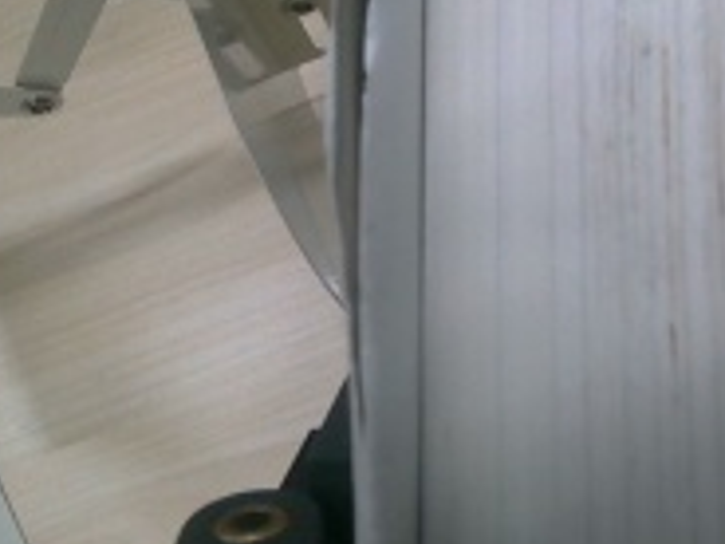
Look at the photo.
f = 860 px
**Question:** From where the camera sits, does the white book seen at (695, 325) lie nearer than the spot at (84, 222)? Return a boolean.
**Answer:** True

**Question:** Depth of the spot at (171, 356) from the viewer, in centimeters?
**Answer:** ~30.8 centimeters

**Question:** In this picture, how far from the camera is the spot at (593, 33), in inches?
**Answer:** ~2.5 inches

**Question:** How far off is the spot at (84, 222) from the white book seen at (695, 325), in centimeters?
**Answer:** ~28.9 centimeters

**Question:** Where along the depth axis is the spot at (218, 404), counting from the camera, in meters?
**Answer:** ~0.303 meters

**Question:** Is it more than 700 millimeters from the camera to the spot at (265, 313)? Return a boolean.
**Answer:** False

